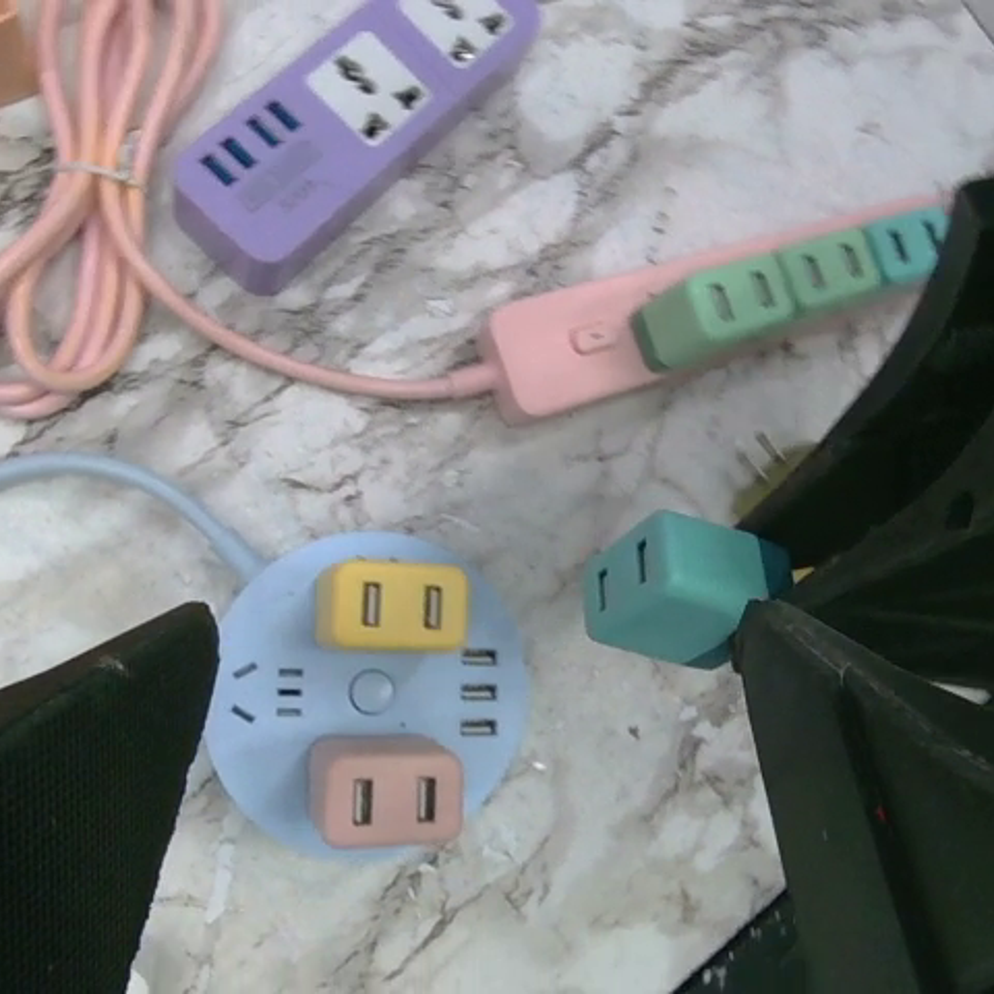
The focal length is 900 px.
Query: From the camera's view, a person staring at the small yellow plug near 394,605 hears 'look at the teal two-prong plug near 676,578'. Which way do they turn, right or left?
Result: Right
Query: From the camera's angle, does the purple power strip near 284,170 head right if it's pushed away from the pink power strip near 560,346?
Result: No
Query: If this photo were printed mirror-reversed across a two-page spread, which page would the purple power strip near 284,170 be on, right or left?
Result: Right
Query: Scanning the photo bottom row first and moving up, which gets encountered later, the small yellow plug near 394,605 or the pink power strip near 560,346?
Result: The pink power strip
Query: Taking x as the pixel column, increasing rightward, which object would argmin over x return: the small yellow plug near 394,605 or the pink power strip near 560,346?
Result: The small yellow plug
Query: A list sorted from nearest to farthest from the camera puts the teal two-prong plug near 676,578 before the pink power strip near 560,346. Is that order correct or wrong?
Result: Correct
